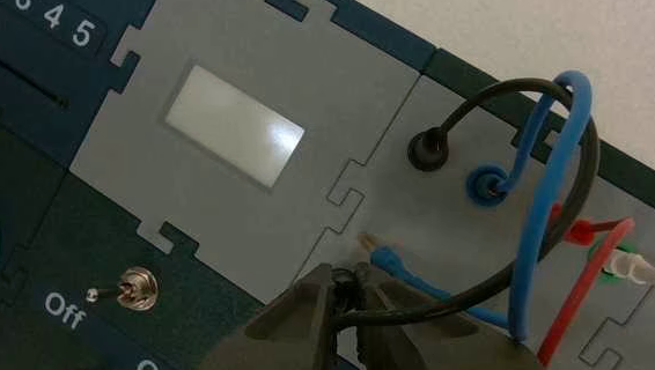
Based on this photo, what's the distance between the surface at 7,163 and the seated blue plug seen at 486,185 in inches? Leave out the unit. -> 7.4
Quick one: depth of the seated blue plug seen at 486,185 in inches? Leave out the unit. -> 6.5
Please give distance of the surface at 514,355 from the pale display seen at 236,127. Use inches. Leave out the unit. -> 5.1
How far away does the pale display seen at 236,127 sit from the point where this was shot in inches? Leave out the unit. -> 7.2
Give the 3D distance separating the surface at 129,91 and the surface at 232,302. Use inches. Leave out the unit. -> 3.6
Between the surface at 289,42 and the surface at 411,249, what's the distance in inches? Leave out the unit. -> 3.4
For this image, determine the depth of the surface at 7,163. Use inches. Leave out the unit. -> 7.8
